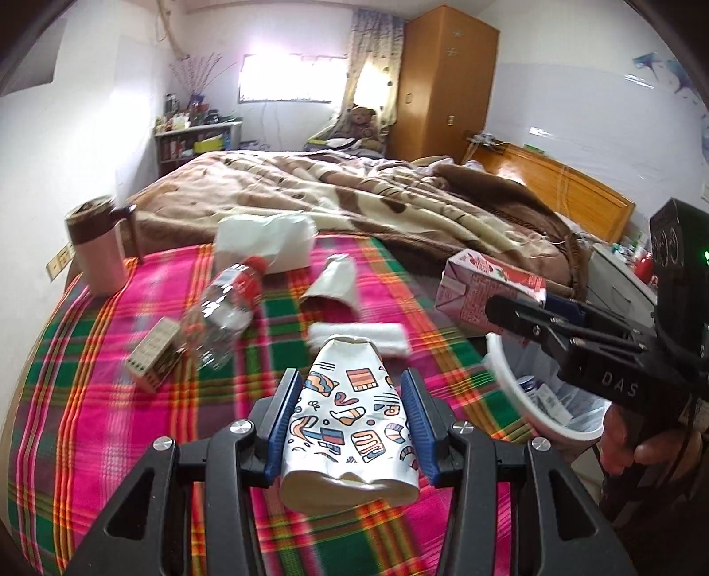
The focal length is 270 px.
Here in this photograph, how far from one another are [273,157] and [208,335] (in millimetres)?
1335

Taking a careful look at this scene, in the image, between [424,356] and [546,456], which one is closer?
[546,456]

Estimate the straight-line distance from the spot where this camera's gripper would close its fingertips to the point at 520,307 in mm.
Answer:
103

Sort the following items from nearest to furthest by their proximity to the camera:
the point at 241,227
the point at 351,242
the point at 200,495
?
the point at 200,495, the point at 241,227, the point at 351,242

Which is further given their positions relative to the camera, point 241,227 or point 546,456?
point 241,227

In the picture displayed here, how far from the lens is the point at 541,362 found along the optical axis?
0.395m

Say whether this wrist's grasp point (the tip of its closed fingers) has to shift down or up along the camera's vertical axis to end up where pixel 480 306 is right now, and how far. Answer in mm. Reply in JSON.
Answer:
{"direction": "up", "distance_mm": 34}

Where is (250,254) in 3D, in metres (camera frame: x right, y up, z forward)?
(-0.128, 0.066, 0.330)

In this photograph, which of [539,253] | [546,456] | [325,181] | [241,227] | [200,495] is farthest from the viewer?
[325,181]

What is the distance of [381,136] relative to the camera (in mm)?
2262

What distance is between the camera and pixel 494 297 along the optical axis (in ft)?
0.482

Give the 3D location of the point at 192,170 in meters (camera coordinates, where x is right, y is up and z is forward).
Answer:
(-0.666, 0.571, 0.903)

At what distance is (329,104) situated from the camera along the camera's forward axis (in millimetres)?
2079

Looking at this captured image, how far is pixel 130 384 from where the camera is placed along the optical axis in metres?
0.196

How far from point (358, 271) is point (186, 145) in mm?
2379

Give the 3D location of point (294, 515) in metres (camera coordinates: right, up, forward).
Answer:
(-0.039, -0.148, 0.149)

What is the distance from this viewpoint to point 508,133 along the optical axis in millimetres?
1478

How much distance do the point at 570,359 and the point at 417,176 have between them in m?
1.214

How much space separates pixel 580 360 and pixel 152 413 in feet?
0.989

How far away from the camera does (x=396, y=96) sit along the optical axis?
197.5 cm

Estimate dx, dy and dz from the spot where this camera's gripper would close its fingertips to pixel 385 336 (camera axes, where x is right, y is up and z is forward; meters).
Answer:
(0.034, 0.004, 0.138)

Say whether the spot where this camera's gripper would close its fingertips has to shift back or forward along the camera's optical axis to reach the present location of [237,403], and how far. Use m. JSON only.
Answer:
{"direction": "forward", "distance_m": 0.083}

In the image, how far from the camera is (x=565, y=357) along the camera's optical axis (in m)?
0.091

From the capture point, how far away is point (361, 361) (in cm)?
12.3

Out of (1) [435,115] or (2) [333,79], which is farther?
(2) [333,79]

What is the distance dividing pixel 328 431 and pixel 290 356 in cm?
18.2

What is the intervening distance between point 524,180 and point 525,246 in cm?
95.1
